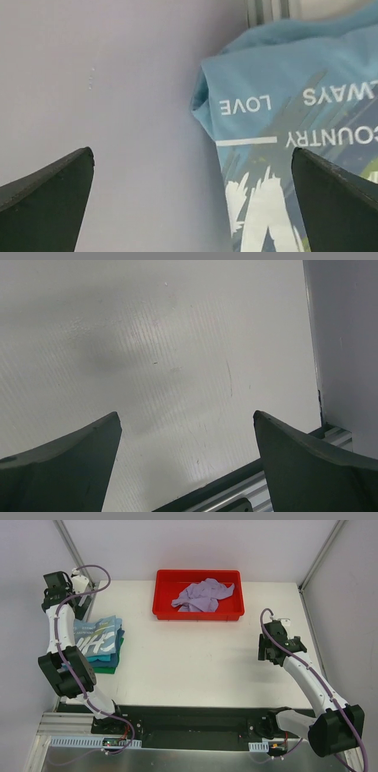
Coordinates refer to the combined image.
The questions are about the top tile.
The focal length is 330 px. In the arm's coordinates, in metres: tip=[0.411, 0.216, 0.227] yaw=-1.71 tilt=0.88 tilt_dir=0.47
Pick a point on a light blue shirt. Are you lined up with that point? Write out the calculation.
Light blue shirt: at (329, 130)
Spot straight below the gripper: (292, 110)
Error right in the image ~ 0.029 m
Error up in the image ~ -0.011 m
Image right, in the arm's axes = (cos(yaw), sin(yaw)) = (cos(-1.71), sin(-1.71)) = (-0.139, -0.990)
Image up, in the arm's axes = (-sin(yaw), cos(yaw)) = (0.990, -0.139)
Move = error right * image right + error up * image up = 0.029 * (-0.139, -0.990) + (-0.011) * (0.990, -0.139) = (-0.015, -0.027) m
Target = tip + move = (0.411, 0.216) + (-0.015, -0.027) = (0.396, 0.189) m
Distance to move = sqrt((-0.015)**2 + (-0.027)**2) = 0.031 m
Lined up (within 0.02 m)? 0.031 >= 0.02, so no
